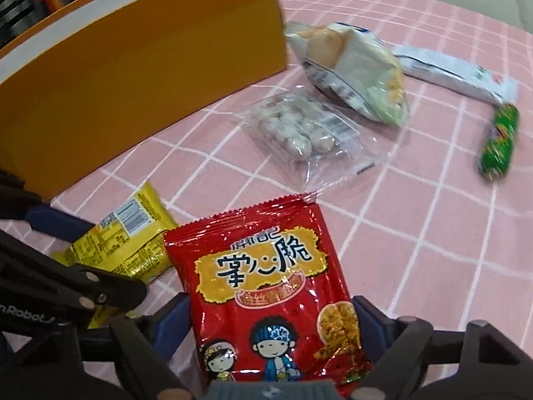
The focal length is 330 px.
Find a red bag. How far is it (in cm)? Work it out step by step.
Pixel: (273, 313)
Endpoints: (194, 330), (345, 284)
Size in the image = sqrt((345 - 194)^2 + (330 - 284)^2) = 158 px
Physical size: about 6.5 cm
Depth = focal length * physical size / size in the image = 330 * 6.5 / 158 = 13.6 cm
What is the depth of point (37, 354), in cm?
6.5
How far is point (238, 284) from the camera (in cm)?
13.6
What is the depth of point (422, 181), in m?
0.197
